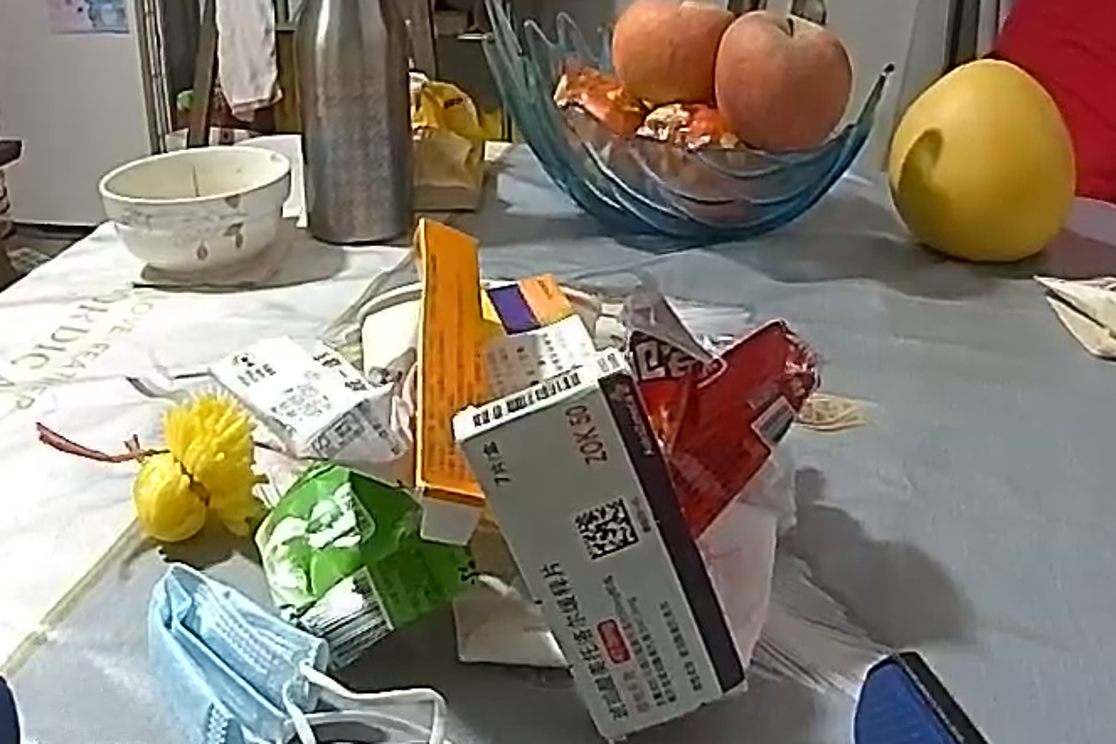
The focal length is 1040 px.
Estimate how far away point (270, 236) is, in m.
0.61
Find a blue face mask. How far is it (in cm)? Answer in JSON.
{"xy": [224, 680], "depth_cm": 27.5}
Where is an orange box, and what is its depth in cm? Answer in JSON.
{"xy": [448, 361], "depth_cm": 29.6}
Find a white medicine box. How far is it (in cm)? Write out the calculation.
Position in the image: (616, 571)
Edge pixels: (518, 572), (679, 495)
Span in pixels = √((679 - 518)² + (572 - 495)²) = 178 px
Real span ≈ 4.5 cm
Distance from the camera = focal length · real span / span in pixels = 1040 · 4.5 / 178 = 26.3 cm
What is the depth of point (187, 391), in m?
0.48
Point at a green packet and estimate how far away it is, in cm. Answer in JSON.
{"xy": [359, 541], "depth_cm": 33.2}
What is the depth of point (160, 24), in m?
2.48
